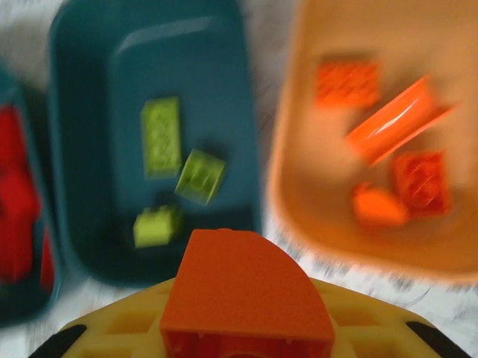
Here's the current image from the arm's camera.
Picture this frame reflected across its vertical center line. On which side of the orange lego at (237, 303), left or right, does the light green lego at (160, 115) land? Right.
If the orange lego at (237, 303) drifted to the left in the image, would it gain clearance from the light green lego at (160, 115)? No.
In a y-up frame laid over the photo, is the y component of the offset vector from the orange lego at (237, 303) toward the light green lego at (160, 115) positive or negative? Positive.
